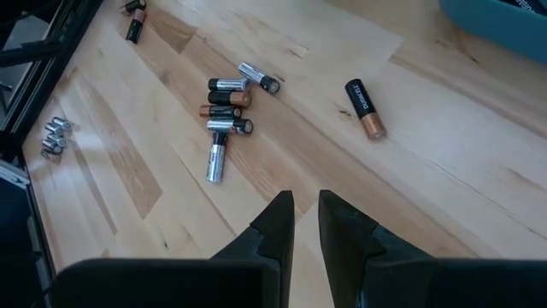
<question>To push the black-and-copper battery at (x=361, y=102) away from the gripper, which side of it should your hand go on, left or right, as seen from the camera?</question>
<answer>left</answer>
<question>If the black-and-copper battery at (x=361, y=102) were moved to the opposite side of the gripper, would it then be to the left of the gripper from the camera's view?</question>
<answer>yes</answer>
